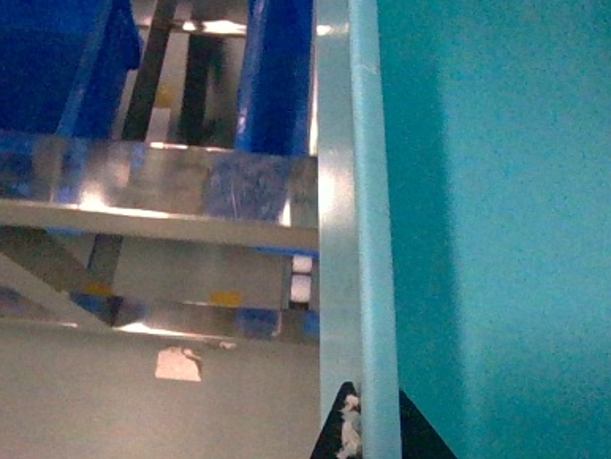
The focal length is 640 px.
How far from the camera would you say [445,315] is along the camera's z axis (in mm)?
179

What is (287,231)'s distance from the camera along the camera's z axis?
308 millimetres

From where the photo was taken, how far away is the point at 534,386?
0.18 m

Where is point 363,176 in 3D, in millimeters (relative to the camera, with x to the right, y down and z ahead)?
(7, -6, 78)

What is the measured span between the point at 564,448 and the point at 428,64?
121 mm

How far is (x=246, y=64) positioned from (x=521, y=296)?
1.756ft

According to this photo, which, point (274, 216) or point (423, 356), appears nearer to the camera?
point (423, 356)

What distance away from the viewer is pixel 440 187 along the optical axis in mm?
192

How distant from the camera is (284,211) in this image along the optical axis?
0.30 m

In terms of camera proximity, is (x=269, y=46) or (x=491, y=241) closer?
(x=491, y=241)

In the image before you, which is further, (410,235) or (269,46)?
(269,46)

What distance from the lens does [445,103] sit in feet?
0.66

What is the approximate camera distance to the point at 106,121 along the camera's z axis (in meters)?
0.73

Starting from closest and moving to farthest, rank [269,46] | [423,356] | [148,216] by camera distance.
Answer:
[423,356], [148,216], [269,46]

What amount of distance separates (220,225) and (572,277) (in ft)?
0.56

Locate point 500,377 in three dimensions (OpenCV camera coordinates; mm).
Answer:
(55, 42, 178)

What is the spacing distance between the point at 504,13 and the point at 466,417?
129 millimetres

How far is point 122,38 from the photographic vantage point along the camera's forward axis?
0.76m

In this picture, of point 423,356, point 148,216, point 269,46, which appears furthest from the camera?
point 269,46

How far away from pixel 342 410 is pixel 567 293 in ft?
0.42

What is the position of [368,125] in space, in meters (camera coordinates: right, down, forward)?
(0.008, -0.013, 0.079)

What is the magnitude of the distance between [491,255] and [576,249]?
0.089 ft

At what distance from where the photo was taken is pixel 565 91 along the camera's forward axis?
20.5 centimetres
